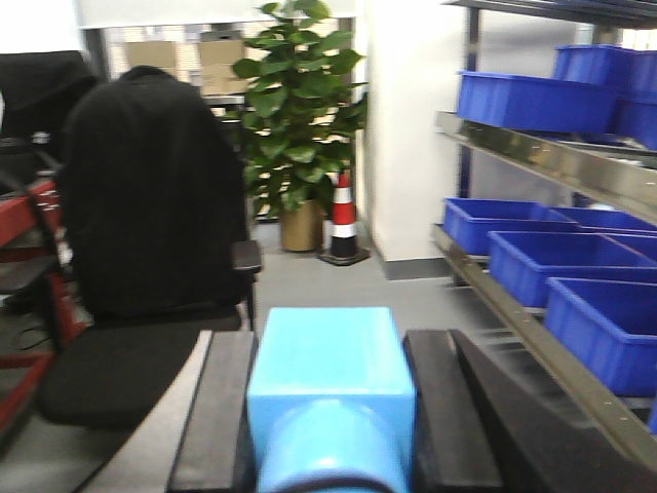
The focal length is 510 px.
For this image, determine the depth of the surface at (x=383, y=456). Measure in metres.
Its depth is about 0.08 m.
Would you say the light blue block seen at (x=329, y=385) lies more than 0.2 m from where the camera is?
No.
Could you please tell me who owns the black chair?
I'm sorry, but the photo can't tell me who owns the chair.
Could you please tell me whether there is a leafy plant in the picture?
Yes, there is a leafy green plant in the background.
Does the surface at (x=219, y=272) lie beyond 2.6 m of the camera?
No.
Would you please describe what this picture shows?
The picture shows an indoor workspace with a light blue object at the gripper in front, a black chair on the left, a potted plant and a traffic cone behind, and shelves of blue bins on the right.
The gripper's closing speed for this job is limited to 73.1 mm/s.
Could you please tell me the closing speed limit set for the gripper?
73.1 mm/s
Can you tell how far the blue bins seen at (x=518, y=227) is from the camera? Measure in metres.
Somewhere near 2.10 m.
